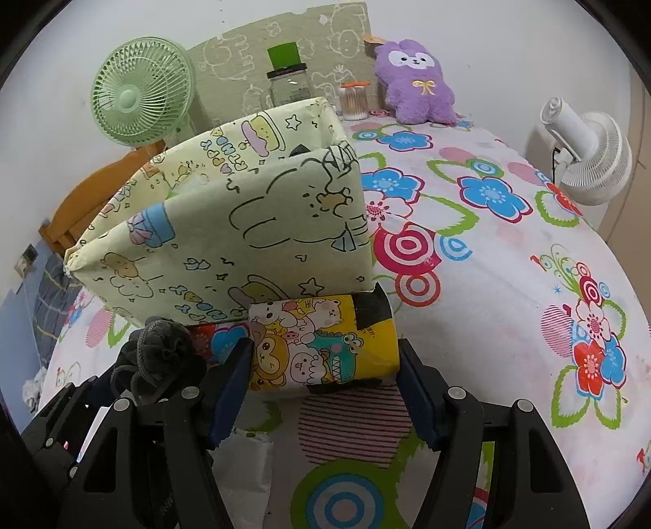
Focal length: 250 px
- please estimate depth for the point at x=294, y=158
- ~8.4 cm
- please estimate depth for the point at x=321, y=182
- ~8.8 cm
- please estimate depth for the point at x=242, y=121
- ~18.4 cm
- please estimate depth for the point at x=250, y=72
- ~39.2 cm
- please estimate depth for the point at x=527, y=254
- ~14.5 cm
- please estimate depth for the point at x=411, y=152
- ~27.8 cm
